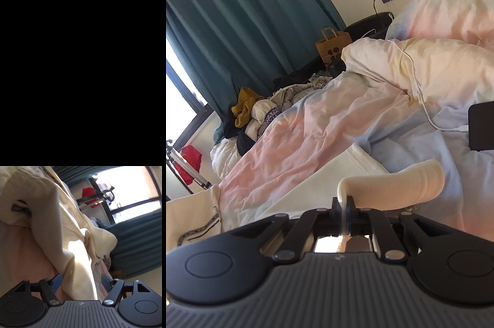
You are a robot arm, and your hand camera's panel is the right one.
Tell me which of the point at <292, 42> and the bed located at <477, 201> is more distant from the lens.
The point at <292, 42>.
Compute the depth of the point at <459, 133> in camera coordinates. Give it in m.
0.239 meters.
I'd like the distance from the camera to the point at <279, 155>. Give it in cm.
45.2 centimeters.
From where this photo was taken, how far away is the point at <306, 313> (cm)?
3.5 centimeters.
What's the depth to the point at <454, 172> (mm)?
198 millimeters.
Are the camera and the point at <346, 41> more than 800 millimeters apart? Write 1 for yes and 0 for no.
1
